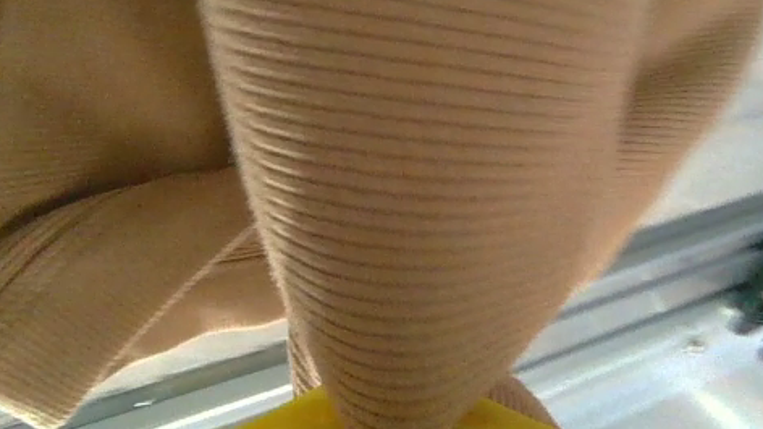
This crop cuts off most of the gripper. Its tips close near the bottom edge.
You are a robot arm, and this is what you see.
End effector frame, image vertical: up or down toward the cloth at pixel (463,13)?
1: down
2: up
2
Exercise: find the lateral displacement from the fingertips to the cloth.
right 6 mm
